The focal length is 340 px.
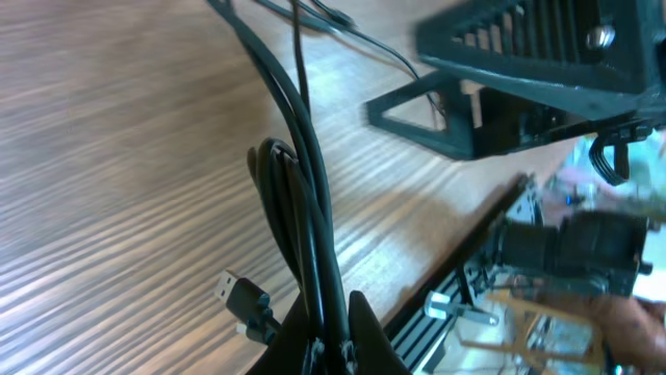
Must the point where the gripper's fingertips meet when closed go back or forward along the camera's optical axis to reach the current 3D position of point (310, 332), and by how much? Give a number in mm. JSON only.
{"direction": "back", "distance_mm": 19}

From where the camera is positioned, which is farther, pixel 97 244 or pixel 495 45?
pixel 97 244

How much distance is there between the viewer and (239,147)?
0.802 ft

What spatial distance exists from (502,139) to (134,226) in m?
0.23

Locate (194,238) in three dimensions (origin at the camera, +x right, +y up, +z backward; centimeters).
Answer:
(-9.5, -3.3, -22.8)

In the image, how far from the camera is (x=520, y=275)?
417 millimetres

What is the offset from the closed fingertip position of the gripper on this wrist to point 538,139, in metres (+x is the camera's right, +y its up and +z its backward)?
(0.114, 0.061, -0.090)

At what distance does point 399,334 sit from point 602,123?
261 mm

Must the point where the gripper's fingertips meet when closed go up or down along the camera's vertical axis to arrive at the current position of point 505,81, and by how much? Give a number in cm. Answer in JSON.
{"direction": "up", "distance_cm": 7.3}

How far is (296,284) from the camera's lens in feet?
0.92

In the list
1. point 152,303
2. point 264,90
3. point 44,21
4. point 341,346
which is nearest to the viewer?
point 341,346

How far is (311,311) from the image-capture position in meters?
0.08

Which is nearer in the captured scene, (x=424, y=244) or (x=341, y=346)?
(x=341, y=346)

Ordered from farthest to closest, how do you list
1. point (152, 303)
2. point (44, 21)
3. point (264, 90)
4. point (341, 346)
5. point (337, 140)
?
point (337, 140), point (264, 90), point (152, 303), point (44, 21), point (341, 346)

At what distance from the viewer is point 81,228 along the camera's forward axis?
18.9 cm

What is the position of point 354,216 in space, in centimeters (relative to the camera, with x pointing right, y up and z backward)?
(1.9, -2.6, -31.8)

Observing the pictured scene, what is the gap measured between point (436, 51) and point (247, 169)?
16.4cm

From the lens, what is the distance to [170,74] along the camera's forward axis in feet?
0.70

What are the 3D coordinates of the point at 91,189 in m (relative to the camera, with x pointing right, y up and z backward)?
(-0.138, 0.000, -0.191)

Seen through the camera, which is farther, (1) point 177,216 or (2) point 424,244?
(2) point 424,244

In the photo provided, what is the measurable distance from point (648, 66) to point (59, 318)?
0.29 meters

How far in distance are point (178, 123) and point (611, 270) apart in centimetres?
40.9

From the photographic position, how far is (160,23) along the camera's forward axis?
0.680 feet

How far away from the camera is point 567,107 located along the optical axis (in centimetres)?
13.1

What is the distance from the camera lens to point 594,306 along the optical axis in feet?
4.14

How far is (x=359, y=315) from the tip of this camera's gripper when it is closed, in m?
0.02

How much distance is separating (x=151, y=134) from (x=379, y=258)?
0.23 meters
